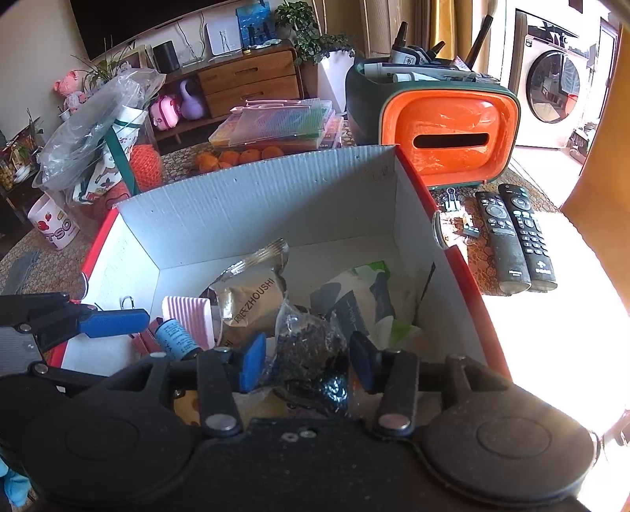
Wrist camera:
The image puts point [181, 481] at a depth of 4 cm.
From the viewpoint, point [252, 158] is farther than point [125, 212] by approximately 16 cm.
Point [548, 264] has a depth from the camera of 23 cm.
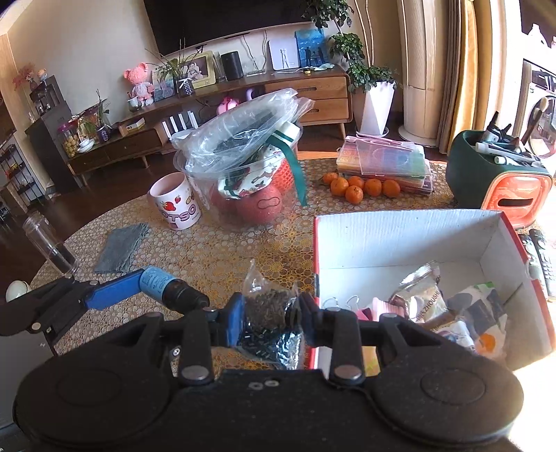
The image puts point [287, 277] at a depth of 39 cm.
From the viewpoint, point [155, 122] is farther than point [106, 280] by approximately 124 cm.
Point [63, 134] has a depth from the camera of 171 cm.
